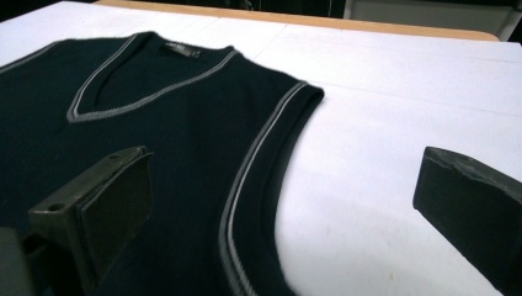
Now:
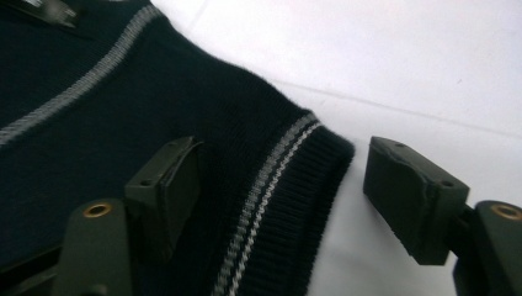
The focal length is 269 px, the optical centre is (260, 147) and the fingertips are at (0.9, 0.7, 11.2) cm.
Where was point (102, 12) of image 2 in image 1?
[212, 52]
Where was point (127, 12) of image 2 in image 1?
[224, 53]
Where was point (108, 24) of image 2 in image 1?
[215, 57]
